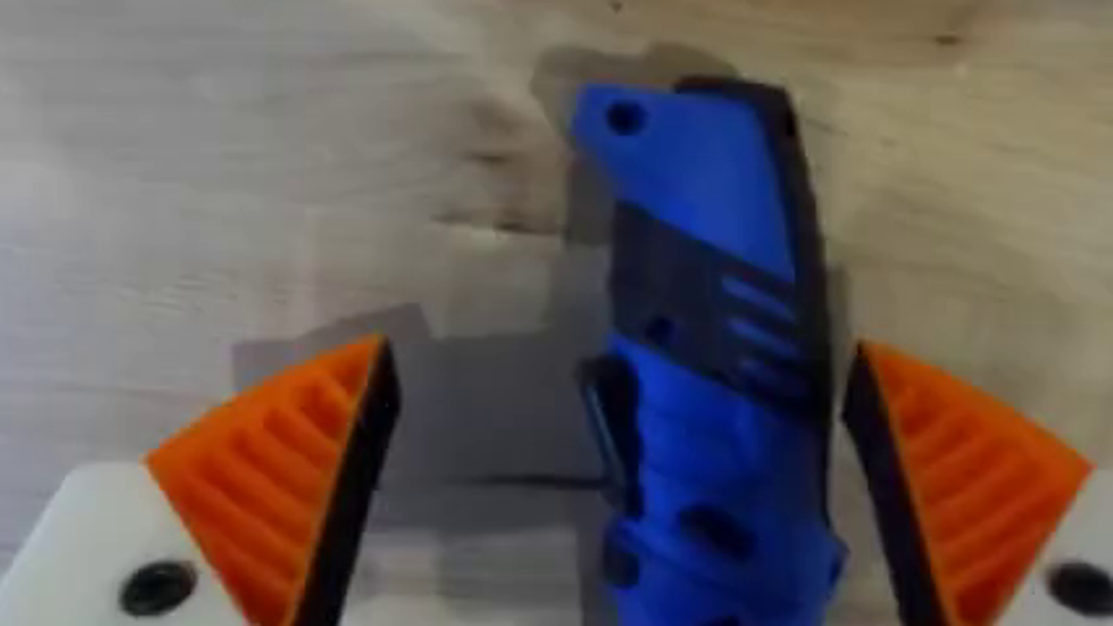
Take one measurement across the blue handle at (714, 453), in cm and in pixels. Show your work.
Physical size ≈ 4.6 cm
Endpoints: (607, 461), (826, 446)
Size in pixels = √((826 - 607)² + (461 - 446)²) = 220 px
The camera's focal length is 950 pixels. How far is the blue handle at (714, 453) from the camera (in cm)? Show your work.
Distance = focal length × physical size / size in pixels = 950 × 4.6 / 220 = 19.9 cm
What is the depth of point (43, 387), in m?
0.206
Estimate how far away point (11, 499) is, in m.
0.211
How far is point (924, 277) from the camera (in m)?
0.234
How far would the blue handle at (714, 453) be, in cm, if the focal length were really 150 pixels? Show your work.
Distance = focal length × physical size / size in pixels = 150 × 4.6 / 220 = 3.1 cm
